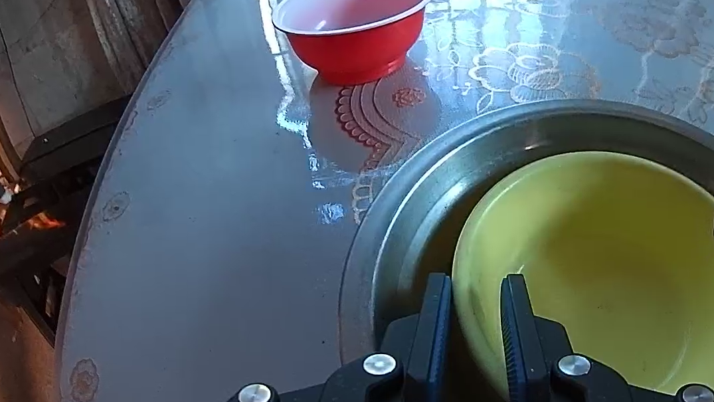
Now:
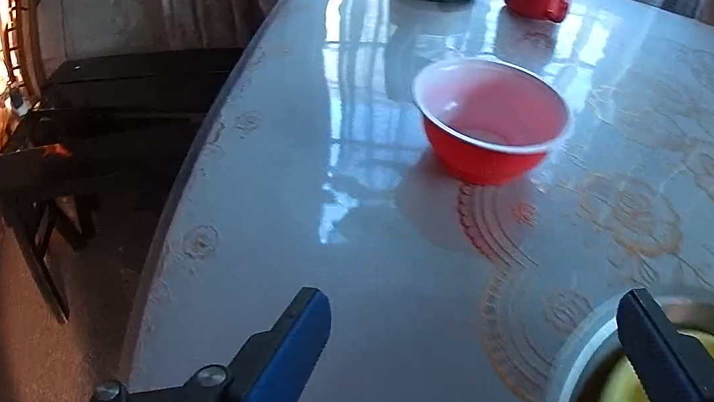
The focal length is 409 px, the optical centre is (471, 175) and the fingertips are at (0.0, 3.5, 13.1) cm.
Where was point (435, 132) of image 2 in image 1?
[294, 41]
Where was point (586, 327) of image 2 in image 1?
[420, 151]
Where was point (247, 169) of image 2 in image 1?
[156, 139]
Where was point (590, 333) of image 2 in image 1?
[422, 154]
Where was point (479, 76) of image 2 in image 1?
out of view
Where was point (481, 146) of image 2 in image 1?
[336, 33]
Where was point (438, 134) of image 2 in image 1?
[297, 42]
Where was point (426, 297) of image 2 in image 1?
[304, 195]
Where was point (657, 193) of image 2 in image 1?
[563, 53]
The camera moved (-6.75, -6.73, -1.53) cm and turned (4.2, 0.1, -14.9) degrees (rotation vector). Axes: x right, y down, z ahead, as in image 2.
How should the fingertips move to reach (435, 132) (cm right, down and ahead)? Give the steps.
In image 1: (294, 41)
Lens distortion: too large to triangulate
Estimated depth ≈ 25.4 cm
Right of the camera = (x - centre x) · depth / focal length = (435 - 471) · 25.4 / 409 = -2.2 cm
Down from the camera = (y - centre y) · depth / focal length = (132 - 175) · 25.4 / 409 = -2.7 cm
From the fingertips = (right, down, depth) - fingertips = (-2.2, -2.7, 25.4) - (0.0, 3.5, 13.1) = (-2.2, -6.2, 12.3) cm
Between the fingers? no
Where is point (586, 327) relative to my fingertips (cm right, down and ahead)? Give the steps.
In image 1: (420, 151)
Lens distortion: significant, but it mostly cancels in the depth
Without the rotation = (420, 151) rotated by (-4.2, -0.1, 14.9) degrees = (423, 168)
Shift in x = 423 - 586 = -163 px
Pixels from centre = 423 - 471 = -48 px
Depth = (focal length · move right - pixels from centre · move ahead) / shift = (409 · (-6.75) - (-48) · (-1.53)) / (-163) = (-2760.75 - 73.44) / (-163) = -2834.19 / (-163) = 17.4 cm
Right of the camera ≈ 5.3 cm
Down from the camera ≈ 7.0 cm
From the fingertips = (right, down, depth) - fingertips = (5.3, 7.0, 17.4) - (0.0, 3.5, 13.1) = (5.3, 3.5, 4.3) cm
Between the fingers? no
